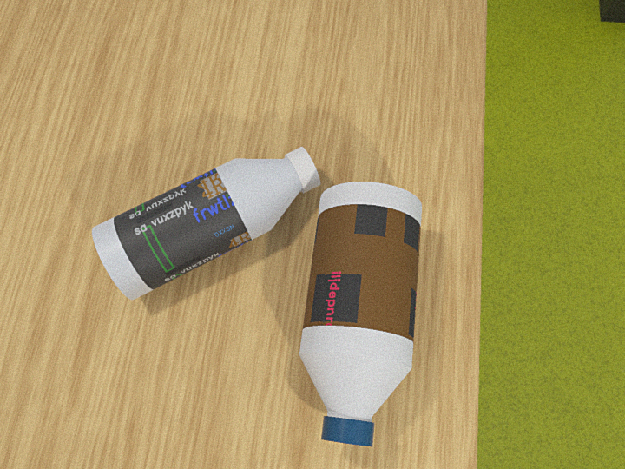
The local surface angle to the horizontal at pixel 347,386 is 36°.
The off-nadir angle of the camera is 20°.
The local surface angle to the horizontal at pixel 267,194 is 43°.
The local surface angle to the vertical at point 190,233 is 55°.
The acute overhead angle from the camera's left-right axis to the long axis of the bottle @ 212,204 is 28°.
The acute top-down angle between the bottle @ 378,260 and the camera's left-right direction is 83°.
